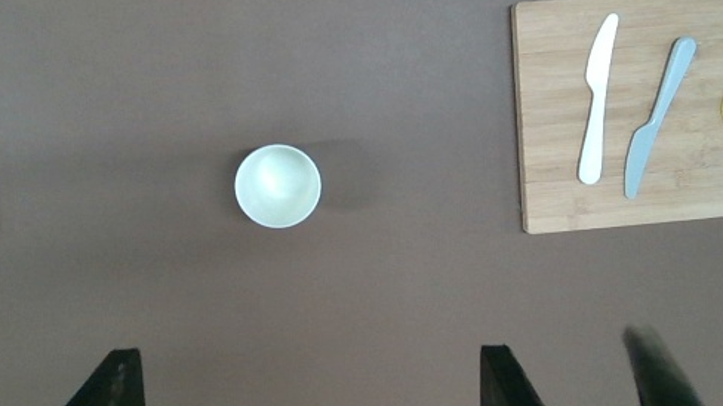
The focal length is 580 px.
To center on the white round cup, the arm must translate left.
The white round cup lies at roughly 594 millimeters from the camera.
